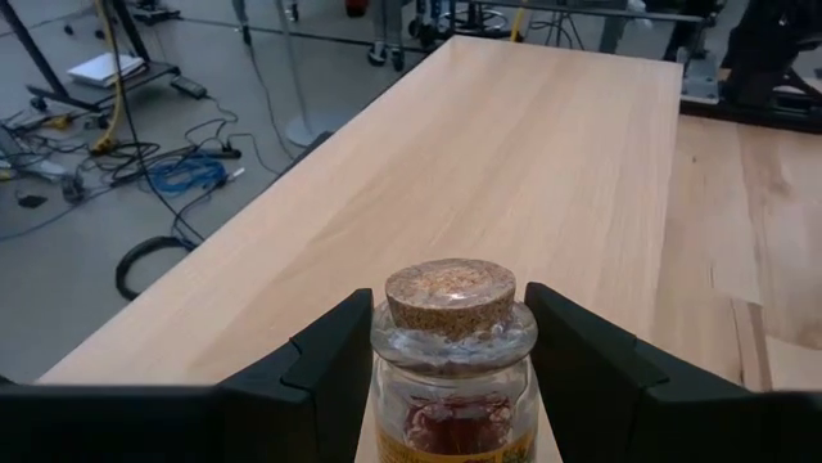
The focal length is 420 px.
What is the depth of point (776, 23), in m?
0.460
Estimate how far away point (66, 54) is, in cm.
272.5
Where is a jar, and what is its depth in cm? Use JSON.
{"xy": [455, 390], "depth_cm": 8.3}
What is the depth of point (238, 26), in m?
3.300
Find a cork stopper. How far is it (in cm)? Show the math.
Location: (450, 295)
Edges: (388, 299), (513, 299)
Size in the image = 513 - 388 = 125 px
Real size: about 2.6 cm
Distance = focal length * real size / size in the image = 420 * 2.6 / 125 = 8.7 cm
